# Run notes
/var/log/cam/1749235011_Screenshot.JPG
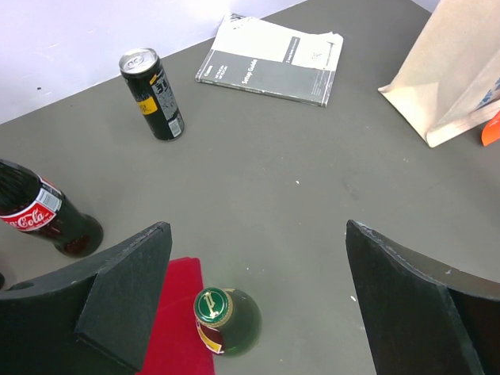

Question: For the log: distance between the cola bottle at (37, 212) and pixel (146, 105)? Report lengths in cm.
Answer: approximately 20.9 centimeters

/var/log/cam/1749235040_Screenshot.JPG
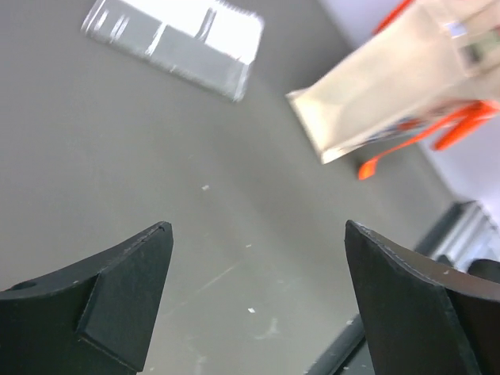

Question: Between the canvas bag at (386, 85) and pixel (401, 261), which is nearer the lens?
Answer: pixel (401, 261)

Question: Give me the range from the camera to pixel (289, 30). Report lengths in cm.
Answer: approximately 65.5 centimeters

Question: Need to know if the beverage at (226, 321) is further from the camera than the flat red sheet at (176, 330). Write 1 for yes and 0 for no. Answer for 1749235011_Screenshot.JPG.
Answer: 0

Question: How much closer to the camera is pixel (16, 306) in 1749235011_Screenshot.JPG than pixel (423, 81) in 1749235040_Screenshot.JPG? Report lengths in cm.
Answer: 36.1 centimeters

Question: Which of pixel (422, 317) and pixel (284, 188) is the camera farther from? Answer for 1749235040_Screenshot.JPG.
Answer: pixel (284, 188)

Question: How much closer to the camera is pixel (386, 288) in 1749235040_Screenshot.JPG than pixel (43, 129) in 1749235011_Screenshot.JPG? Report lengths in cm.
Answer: 46.6 centimeters

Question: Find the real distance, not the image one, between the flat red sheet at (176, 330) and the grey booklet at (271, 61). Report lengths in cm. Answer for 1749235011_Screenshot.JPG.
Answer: approximately 50.3 centimeters

